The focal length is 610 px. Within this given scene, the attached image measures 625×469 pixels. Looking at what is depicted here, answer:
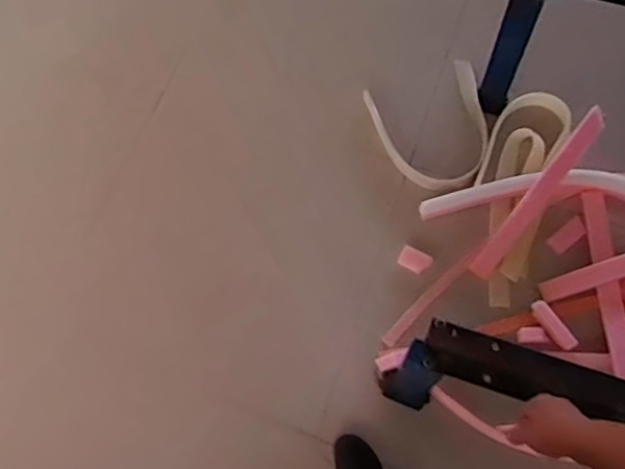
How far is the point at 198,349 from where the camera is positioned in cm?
158.4

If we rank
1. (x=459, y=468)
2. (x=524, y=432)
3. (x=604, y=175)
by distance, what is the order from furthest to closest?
(x=604, y=175), (x=459, y=468), (x=524, y=432)

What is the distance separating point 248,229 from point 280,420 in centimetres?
49.0

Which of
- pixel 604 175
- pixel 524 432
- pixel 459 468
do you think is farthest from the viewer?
pixel 604 175

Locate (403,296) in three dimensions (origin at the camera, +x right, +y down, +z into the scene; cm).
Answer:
(23.7, 16.1, 159.0)

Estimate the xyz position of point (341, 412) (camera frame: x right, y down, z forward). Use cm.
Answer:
(7.1, 44.3, 152.7)

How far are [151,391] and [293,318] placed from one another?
1.323 ft

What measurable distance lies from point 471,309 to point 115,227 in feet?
3.571

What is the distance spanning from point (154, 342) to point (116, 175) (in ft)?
2.291

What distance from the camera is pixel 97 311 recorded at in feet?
5.149

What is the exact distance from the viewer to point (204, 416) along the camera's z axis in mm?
1551

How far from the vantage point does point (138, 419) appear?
152.9 cm

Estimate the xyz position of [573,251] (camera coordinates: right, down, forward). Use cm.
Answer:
(68.3, 4.5, 160.1)

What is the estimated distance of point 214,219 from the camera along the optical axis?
1.580m

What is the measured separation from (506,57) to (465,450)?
100.5 cm

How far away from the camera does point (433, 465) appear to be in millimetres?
1471

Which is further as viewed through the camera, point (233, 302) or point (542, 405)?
point (233, 302)

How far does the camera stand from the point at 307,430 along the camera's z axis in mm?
1518

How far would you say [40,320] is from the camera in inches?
61.19

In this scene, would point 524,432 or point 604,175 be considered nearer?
point 524,432

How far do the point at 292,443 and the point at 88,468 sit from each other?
492mm

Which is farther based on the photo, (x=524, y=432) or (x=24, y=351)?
(x=24, y=351)

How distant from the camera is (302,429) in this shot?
4.993 ft
